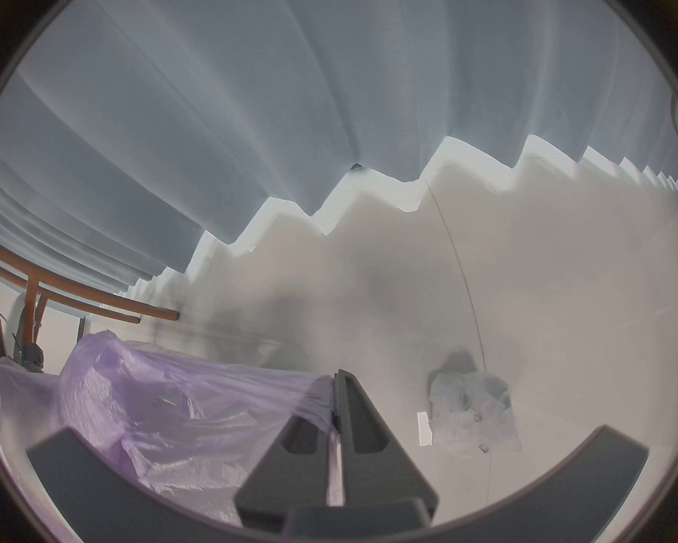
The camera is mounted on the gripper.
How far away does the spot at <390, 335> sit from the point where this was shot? 23.7 cm
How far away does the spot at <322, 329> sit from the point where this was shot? 27.0 cm
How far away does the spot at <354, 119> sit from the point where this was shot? 23.4 cm
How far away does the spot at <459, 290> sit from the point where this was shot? 22.6 cm
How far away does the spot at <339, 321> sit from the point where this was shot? 26.6 cm
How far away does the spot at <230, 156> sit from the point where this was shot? 28.4 cm
